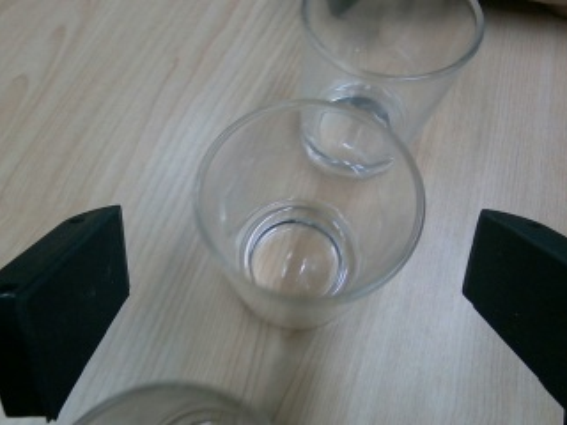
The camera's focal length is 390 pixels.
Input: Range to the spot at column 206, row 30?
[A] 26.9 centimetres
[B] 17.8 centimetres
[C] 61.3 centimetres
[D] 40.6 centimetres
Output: [A] 26.9 centimetres
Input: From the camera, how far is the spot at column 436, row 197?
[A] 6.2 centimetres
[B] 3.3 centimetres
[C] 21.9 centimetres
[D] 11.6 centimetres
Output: [C] 21.9 centimetres
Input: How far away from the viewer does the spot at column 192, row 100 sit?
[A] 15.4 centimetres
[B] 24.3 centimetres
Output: [B] 24.3 centimetres
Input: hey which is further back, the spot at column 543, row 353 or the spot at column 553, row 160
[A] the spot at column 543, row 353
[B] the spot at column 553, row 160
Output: [B] the spot at column 553, row 160
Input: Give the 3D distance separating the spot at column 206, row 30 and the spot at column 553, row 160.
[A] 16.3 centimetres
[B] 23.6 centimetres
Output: [B] 23.6 centimetres
